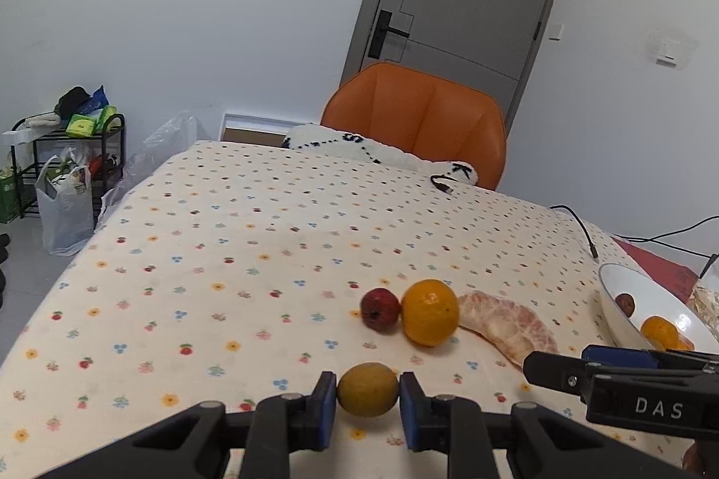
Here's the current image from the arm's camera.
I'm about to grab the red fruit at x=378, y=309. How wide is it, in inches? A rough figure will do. My estimate is 1 inch.
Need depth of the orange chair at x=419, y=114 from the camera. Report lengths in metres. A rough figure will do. Maybe 0.91 metres.
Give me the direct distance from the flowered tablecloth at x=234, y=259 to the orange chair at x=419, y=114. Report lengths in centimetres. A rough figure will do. Close to 83 centimetres.
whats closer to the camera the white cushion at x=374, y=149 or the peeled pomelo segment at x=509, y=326 The peeled pomelo segment is the nearer one.
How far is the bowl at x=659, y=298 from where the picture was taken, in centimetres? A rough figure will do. I'd say 35 centimetres.
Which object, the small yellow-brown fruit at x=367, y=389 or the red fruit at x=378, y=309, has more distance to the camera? The red fruit lies farther out.
